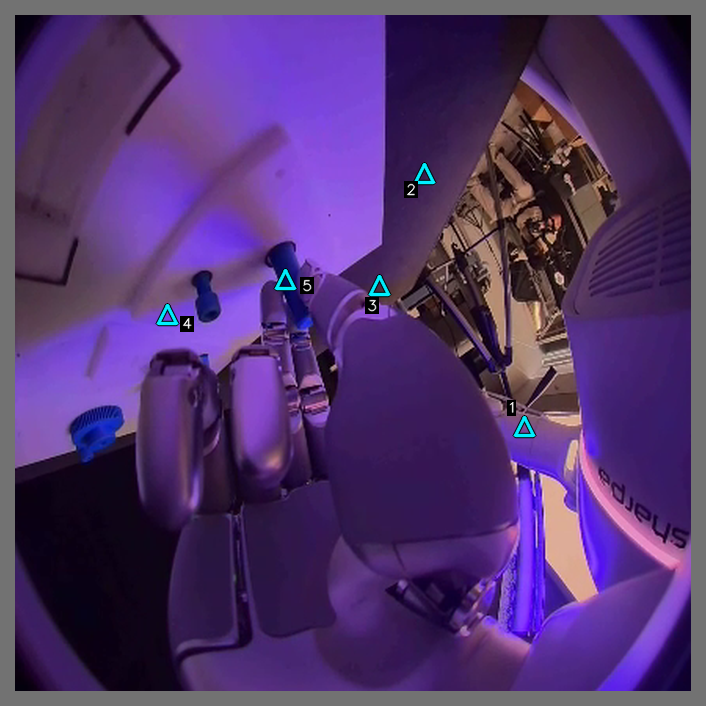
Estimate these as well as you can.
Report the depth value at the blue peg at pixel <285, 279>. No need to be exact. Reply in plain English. In this image, the depth of the blue peg at pixel <285, 279> is roughly 120 millimetres.
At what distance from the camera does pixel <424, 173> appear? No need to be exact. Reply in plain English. The depth of pixel <424, 173> is 152 millimetres.
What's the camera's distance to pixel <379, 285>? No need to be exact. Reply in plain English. Pixel <379, 285> has a depth from the camera of 376 millimetres.
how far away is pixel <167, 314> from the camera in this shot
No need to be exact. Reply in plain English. The z-distance from the camera to pixel <167, 314> is 98 millimetres.
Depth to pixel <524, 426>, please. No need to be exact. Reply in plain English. In this image, the depth of pixel <524, 426> is roughly 357 millimetres.
